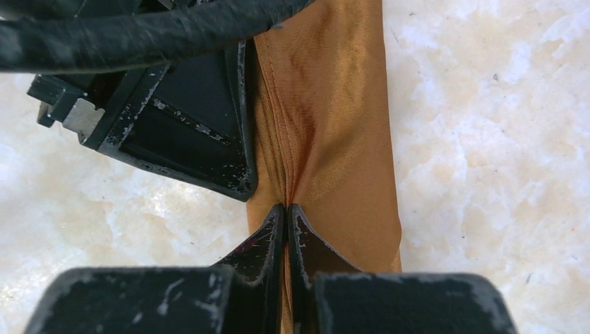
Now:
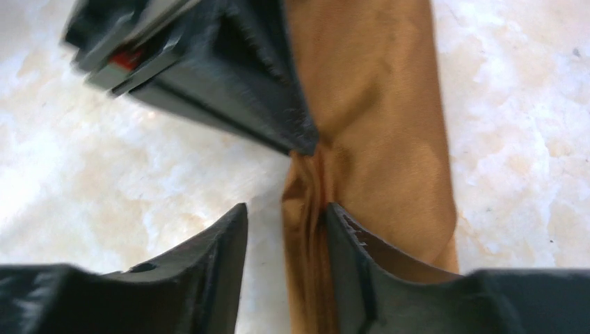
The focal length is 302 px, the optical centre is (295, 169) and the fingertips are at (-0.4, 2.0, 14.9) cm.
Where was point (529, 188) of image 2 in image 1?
[449, 193]
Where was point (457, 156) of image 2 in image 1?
[394, 165]
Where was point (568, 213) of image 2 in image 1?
[478, 214]
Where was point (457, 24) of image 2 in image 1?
[398, 45]
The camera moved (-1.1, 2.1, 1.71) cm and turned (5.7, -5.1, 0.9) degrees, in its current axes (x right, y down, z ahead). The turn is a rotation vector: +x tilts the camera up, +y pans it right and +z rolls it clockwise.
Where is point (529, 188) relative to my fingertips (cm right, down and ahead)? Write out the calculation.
Match in image 1: (449, 193)
Lens distortion: small
Without the rotation = (449, 193) rotated by (-5.7, 5.1, -0.9) degrees = (488, 223)
Disparity in x = 488 − 529 = -41 px
Pixels from centre = 488 − 295 = 193 px
Depth = (focal length × move right − pixels from centre × move ahead) ÷ disparity = (302 × (-1.1) − 193 × 1.71) ÷ (-41) = (-332.2 − 330.03) ÷ (-41) = -662.23 ÷ (-41) = 16.2 cm
Right of the camera ≈ 12.8 cm
Down from the camera ≈ 1.0 cm
From the fingertips = (right, down, depth) − fingertips = (12.8, 1.0, 16.2) − (-0.4, 2.0, 14.9) = (13.2, -1.0, 1.3) cm
Between the fingers? no
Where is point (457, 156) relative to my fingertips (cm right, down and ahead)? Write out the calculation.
Match in image 1: (394, 165)
Lens distortion: small
Without the rotation = (394, 165) rotated by (-5.7, 5.1, -0.9) degrees = (425, 194)
Disparity in y = 194 − 156 = 38 px
Pixels from centre = 194 − 169 = 25 px
Depth = (focal length × move down − pixels from centre × move ahead) ÷ disparity = (302 × 2.1 − 25 × 1.71) ÷ 38 = (634.2 − 42.75) ÷ 38 = 591.45 ÷ 38 = 15.6 cm
Right of the camera = (x − centre x) × depth ÷ focal length = (457 − 295) × 15.6 ÷ 302 = 8.4 cm
Down from the camera = (y − centre y) × depth ÷ focal length = (156 − 169) × 15.6 ÷ 302 = -0.7 cm
From the fingertips = (right, down, depth) − fingertips = (8.4, -0.7, 15.6) − (-0.4, 2.0, 14.9) = (8.8, -2.7, 0.7) cm
Between the fingers? no
